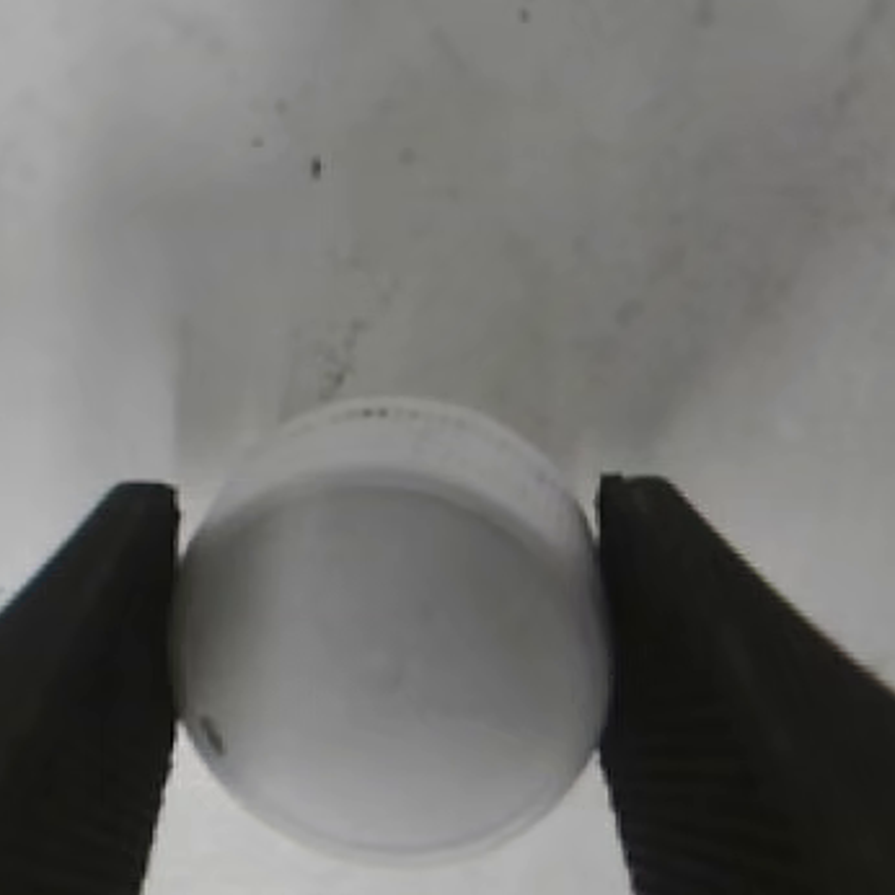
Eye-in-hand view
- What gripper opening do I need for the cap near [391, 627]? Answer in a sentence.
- The span of the cap near [391, 627] from edge to edge is 3.7 centimetres.
